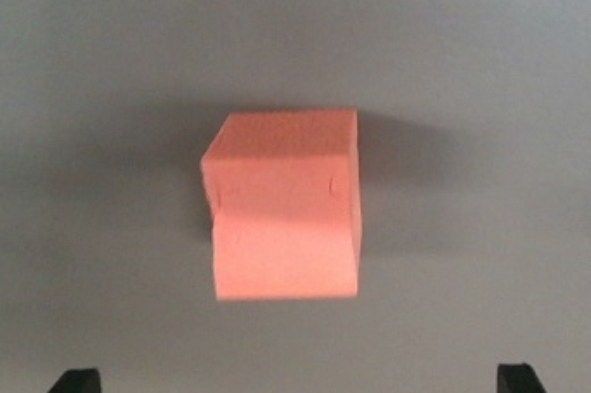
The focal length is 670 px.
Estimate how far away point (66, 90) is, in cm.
32.1
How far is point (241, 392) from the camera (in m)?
0.37
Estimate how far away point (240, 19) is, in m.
0.31
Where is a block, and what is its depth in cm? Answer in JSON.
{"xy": [285, 205], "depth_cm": 26.9}
